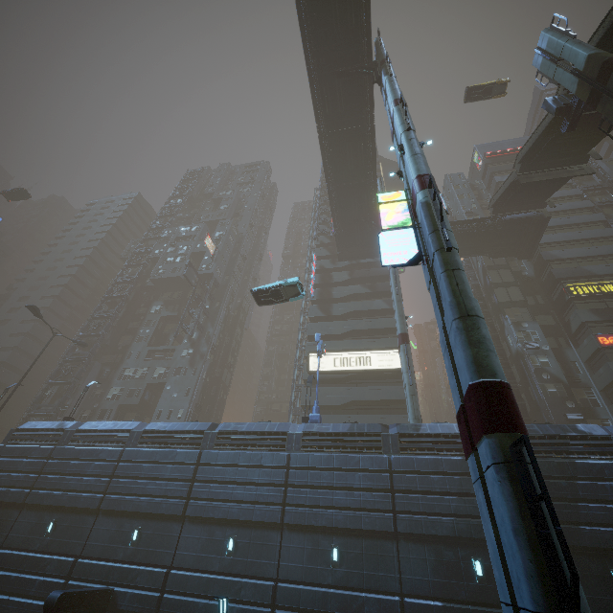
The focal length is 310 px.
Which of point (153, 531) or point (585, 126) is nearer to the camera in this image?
point (153, 531)

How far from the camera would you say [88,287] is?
68438 mm

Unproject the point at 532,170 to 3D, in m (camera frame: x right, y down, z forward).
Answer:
(20.77, -12.57, 28.22)

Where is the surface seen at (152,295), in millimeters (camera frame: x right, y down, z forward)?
(-27539, -1973, 54906)

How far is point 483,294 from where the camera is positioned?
40.2 m

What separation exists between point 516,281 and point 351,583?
117ft

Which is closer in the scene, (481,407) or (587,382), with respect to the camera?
(481,407)

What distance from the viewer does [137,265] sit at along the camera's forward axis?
2275 inches

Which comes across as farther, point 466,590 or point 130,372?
point 130,372

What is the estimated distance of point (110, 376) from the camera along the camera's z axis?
44.8 m

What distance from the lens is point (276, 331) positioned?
75500 mm

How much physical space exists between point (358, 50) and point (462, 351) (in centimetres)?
3019

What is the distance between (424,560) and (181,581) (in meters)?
12.4

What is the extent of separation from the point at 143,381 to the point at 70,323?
35.0m

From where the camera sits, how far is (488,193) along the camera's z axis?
166 feet

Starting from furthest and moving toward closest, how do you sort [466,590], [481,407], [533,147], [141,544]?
1. [533,147]
2. [141,544]
3. [466,590]
4. [481,407]

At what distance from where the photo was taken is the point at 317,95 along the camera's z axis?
2966 centimetres

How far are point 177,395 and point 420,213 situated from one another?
128 ft

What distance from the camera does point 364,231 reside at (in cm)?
4088

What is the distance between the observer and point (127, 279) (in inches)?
2169

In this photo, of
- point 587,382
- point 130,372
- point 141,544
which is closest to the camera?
point 141,544

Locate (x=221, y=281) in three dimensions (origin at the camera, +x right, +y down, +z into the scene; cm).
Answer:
(-1474, -441, 5328)

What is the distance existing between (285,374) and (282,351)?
5.56 m
